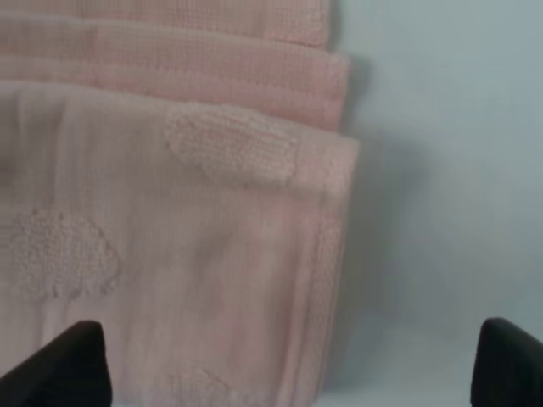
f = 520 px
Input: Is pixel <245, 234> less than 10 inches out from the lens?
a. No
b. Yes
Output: b.
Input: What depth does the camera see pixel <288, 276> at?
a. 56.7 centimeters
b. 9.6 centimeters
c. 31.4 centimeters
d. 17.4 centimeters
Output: d.
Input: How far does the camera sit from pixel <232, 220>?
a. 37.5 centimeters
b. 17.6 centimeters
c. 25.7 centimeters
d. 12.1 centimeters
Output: b.
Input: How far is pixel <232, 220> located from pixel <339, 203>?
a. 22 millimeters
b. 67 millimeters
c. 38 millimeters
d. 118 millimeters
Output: c.
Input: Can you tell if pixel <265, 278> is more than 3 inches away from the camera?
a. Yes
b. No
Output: a.
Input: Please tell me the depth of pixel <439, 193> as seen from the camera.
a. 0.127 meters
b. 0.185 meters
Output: b.
